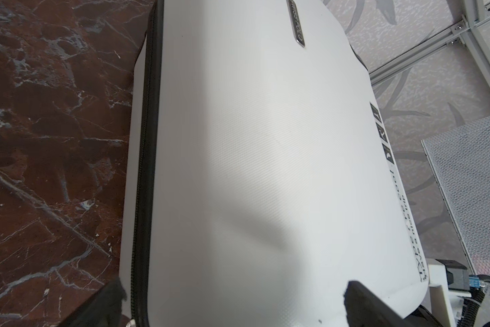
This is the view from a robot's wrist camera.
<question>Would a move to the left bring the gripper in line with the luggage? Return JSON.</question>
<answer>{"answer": false}</answer>
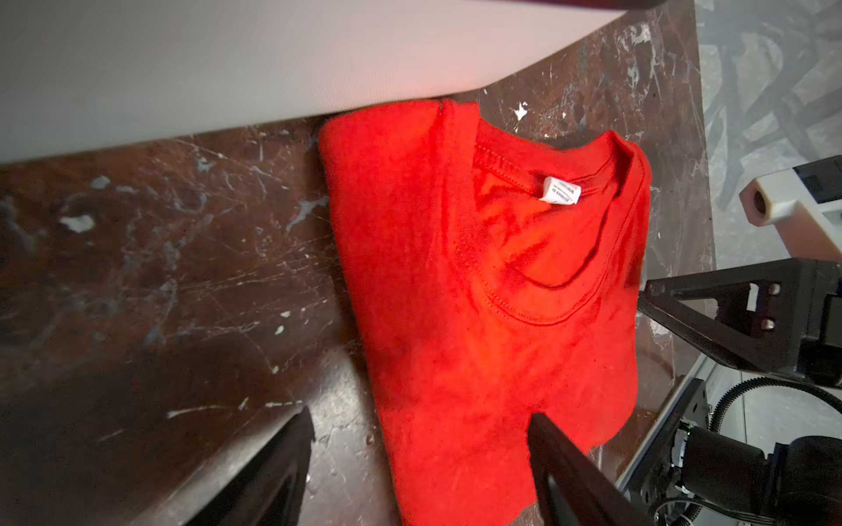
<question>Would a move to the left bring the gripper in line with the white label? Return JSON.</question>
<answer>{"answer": false}</answer>
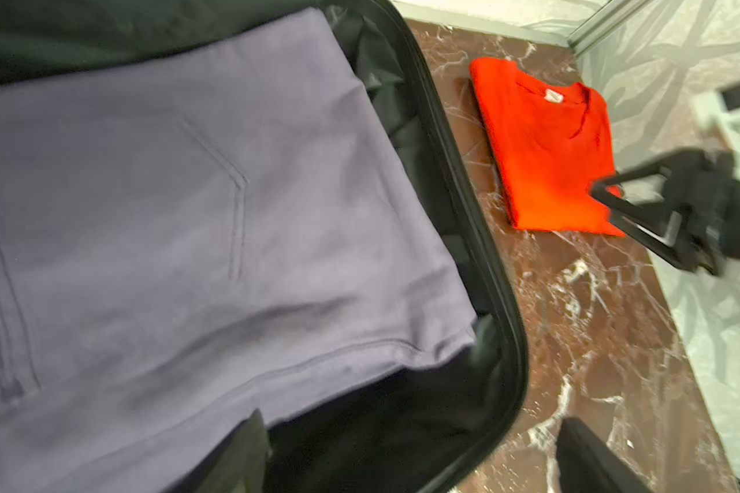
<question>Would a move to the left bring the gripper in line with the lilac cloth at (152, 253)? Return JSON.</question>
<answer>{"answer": true}</answer>
